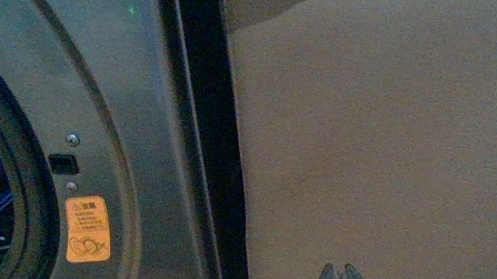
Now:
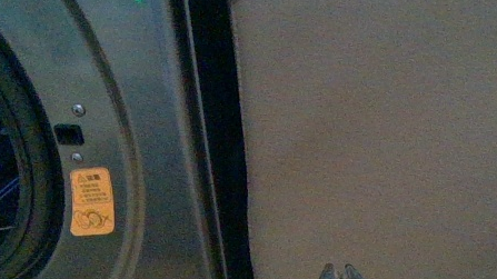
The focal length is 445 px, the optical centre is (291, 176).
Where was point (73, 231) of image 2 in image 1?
[69, 258]
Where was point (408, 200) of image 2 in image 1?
[409, 224]
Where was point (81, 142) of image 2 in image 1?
[76, 172]
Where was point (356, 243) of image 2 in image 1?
[356, 266]
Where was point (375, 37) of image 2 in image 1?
[374, 63]
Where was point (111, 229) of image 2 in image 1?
[108, 256]
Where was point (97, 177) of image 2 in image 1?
[92, 205]
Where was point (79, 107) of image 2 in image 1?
[73, 137]
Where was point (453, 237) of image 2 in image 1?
[454, 259]
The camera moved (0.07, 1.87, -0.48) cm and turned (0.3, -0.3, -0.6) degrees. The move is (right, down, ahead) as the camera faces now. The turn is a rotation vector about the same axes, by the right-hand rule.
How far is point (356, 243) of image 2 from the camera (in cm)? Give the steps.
Same point in image 1: (356, 266)
Lens distortion: small
With the camera's turn undone = (356, 266) rotated by (-0.3, 0.3, 0.6) degrees = (357, 269)
Shift in y = 269 - 243 = 26 px
Pixels from centre = 269 - 176 = 93 px
Depth = (focal length * move down - pixels from centre * move ahead) / shift = (445 * 1.87 - 93 * (-0.48)) / 26 = (832.15 - (-44.64)) / 26 = 876.79 / 26 = 33.7 cm
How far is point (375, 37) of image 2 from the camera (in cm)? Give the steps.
Same point in image 1: (374, 63)
Lens distortion: small
With the camera's turn undone = (374, 63) rotated by (-0.3, 0.3, 0.6) degrees = (377, 66)
Shift in y = 66 - 37 = 29 px
Pixels from centre = 66 - 176 = -110 px
Depth = (focal length * move down - pixels from centre * move ahead) / shift = (445 * 1.87 - (-110) * (-0.48)) / 29 = (832.15 - 52.8) / 29 = 779.35 / 29 = 26.9 cm
